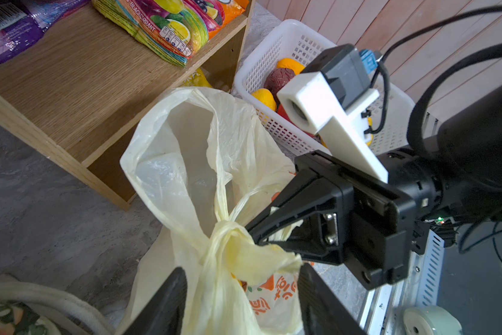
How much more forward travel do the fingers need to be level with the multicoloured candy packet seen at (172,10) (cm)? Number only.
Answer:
23.6
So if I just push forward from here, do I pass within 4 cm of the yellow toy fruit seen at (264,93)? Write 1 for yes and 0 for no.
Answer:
0
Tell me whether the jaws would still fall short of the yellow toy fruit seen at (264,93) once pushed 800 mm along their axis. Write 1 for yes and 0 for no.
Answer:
0
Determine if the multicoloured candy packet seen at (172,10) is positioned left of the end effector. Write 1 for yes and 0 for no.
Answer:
1
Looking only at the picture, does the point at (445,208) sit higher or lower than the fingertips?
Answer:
higher
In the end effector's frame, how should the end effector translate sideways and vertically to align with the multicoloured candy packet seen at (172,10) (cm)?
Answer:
8.0 to the left, then 13.0 up
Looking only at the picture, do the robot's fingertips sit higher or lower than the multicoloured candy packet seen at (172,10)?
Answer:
lower
